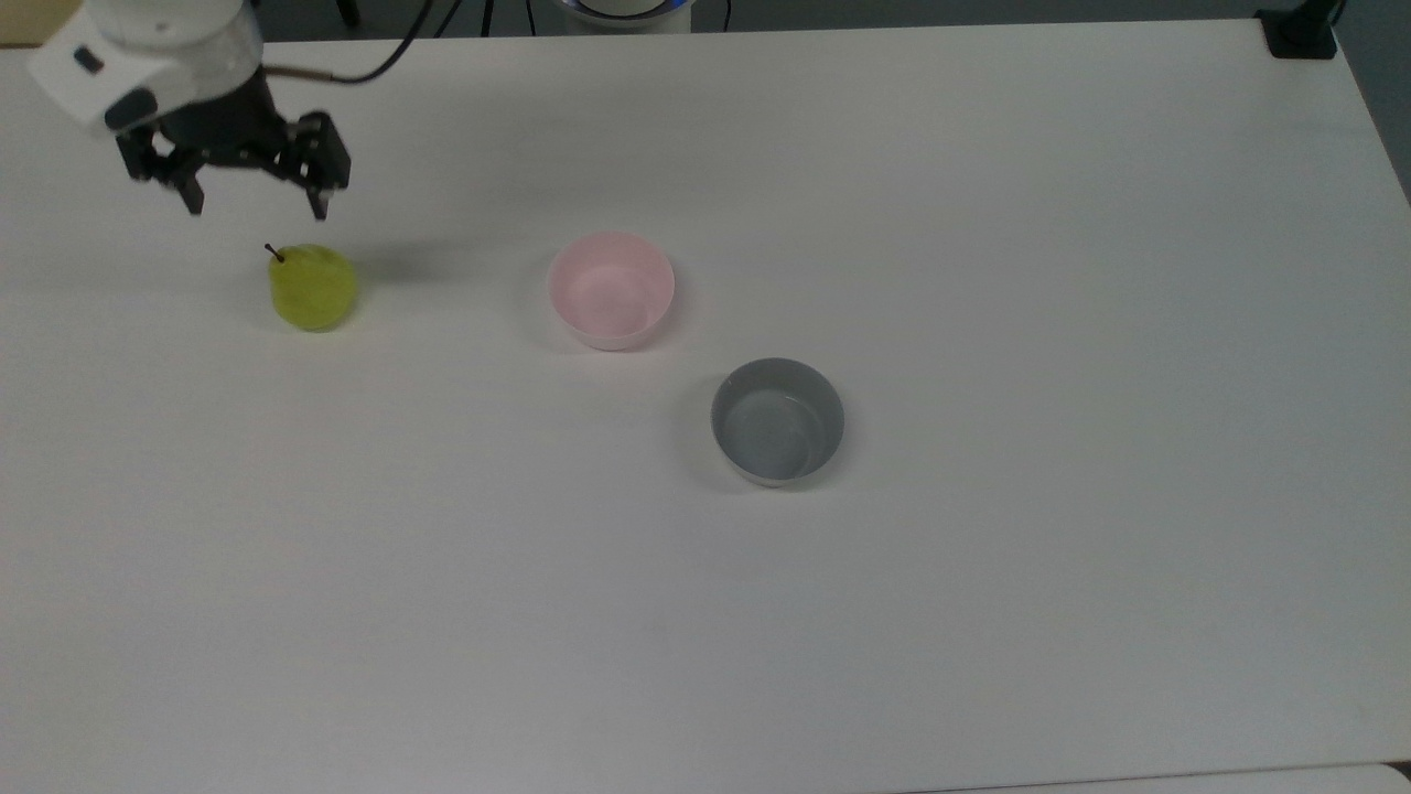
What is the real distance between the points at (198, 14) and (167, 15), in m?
0.02
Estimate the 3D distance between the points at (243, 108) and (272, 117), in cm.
3.5
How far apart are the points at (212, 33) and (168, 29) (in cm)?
2.4
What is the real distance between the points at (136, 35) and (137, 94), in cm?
3.5
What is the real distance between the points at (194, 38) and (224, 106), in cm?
6.4
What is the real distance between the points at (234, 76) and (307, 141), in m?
0.08
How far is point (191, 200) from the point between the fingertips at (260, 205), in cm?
4.8
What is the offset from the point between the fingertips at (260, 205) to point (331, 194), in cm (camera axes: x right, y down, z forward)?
5.9, -0.7, -0.9
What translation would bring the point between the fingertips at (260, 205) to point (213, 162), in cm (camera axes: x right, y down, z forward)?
-0.4, -1.8, -6.6
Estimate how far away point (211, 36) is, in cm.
57.0
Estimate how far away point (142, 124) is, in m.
0.67
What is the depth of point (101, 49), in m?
0.56
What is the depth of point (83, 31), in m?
0.57
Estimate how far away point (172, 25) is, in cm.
55.0
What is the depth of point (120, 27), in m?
0.55
